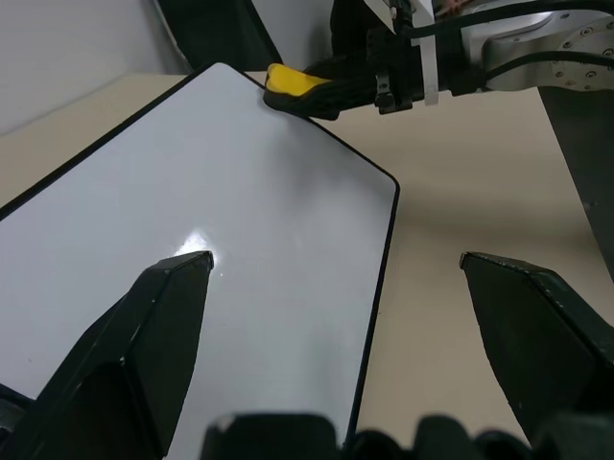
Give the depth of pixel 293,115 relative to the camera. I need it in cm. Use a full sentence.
The camera is separated from pixel 293,115 by 29.9 centimeters.
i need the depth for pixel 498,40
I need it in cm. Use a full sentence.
Pixel 498,40 has a depth from the camera of 24.3 centimeters.
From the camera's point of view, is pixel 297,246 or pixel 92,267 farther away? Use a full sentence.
Looking at pixel 92,267 and pixel 297,246, the one further back is pixel 297,246.
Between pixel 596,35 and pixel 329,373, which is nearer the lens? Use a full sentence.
Comparing how far pixel 329,373 and pixel 596,35 are from the camera, the nearer is pixel 329,373.
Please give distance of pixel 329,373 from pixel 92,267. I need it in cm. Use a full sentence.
The direct distance between pixel 329,373 and pixel 92,267 works out to 12.4 centimeters.
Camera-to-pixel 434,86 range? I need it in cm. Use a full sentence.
The distance between the lens and pixel 434,86 is 26.0 centimeters.
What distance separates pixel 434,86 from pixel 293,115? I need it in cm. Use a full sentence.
The real-world distance between pixel 434,86 and pixel 293,115 is approximately 10.7 centimeters.
